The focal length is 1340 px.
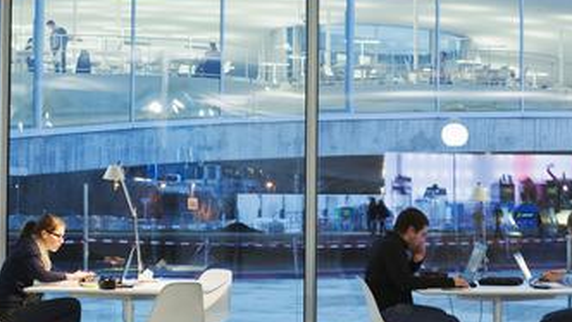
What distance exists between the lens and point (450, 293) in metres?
7.76

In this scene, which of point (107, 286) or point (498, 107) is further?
point (498, 107)

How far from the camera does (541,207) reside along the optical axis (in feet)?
29.9

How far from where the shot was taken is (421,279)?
25.7 ft

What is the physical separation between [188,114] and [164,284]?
65.8 inches

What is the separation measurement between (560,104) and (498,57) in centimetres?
53

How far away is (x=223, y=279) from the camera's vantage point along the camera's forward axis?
27.9ft

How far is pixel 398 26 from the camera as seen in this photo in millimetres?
9126

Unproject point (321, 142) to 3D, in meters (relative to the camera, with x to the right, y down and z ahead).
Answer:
(0.24, -0.13, 9.01)

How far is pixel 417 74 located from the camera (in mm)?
9113

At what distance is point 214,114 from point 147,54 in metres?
0.62

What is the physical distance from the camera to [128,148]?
9.07 metres

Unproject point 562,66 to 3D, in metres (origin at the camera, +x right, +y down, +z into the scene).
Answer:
(1.88, -0.64, 9.12)

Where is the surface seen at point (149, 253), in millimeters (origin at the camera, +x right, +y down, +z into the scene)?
(-916, 622, 8974)

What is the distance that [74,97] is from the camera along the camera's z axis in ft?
29.8

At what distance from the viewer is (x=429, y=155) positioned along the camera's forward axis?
9078 mm

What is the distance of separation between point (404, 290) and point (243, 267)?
1.43 meters

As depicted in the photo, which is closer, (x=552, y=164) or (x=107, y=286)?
(x=107, y=286)

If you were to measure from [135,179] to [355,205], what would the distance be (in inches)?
58.8

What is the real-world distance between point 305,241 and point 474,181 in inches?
48.0
